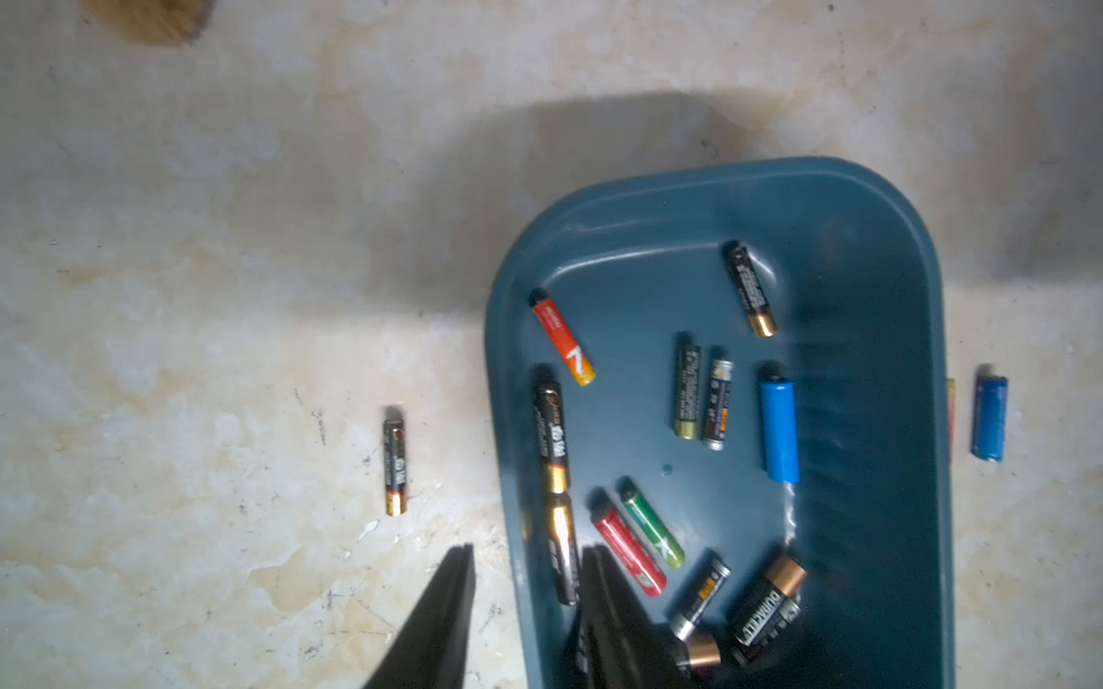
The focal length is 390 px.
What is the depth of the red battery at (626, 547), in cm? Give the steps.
Real span ≈ 5.0 cm
Edges: (599, 509), (660, 593)
Apparent span = √((660 − 599)² + (593 − 509)²) = 104 px
Distance = focal length × real span / apparent span = 390 × 5.0 / 104 = 18.8 cm
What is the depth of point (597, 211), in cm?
13.6
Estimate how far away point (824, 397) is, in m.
0.185
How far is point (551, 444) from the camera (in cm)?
18.3
